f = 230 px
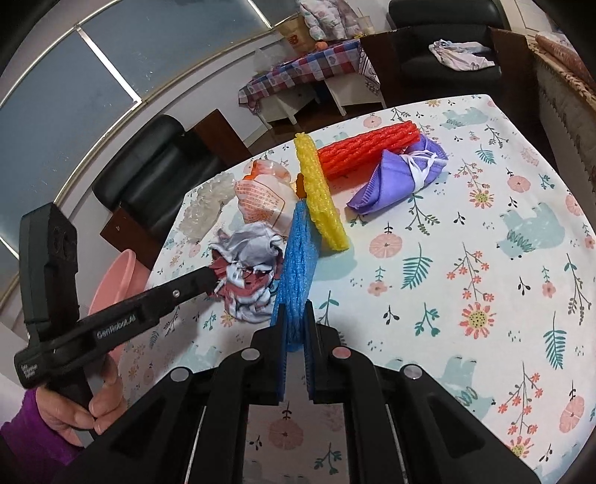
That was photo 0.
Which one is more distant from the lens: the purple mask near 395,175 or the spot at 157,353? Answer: I think the spot at 157,353.
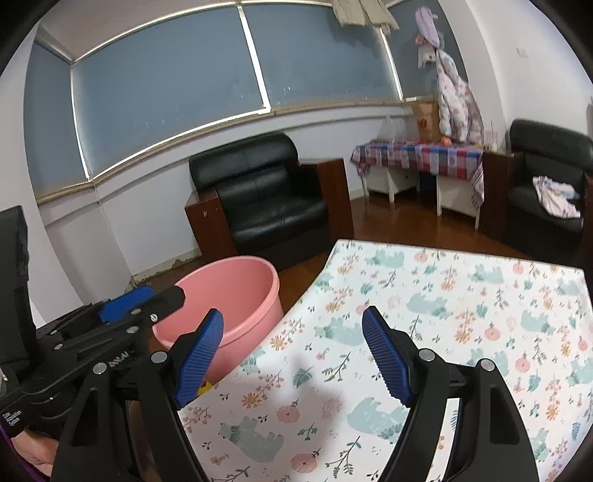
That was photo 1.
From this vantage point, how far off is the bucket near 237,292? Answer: Somewhere near 17.6in.
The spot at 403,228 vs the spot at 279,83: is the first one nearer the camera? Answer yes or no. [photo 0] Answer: yes
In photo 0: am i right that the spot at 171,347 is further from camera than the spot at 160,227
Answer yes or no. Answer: no
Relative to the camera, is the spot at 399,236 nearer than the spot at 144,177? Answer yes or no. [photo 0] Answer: yes
